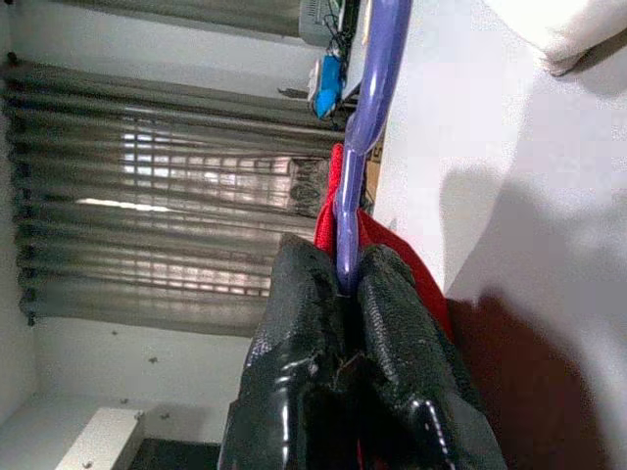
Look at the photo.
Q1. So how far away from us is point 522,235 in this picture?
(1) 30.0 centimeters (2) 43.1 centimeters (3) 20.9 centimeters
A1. (3) 20.9 centimeters

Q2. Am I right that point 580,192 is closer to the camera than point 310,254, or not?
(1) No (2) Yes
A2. (1) No

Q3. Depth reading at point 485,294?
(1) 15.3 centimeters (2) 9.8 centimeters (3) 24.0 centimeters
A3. (3) 24.0 centimeters

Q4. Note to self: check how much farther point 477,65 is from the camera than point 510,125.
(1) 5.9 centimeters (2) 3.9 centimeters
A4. (1) 5.9 centimeters

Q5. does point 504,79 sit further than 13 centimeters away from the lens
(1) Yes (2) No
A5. (1) Yes

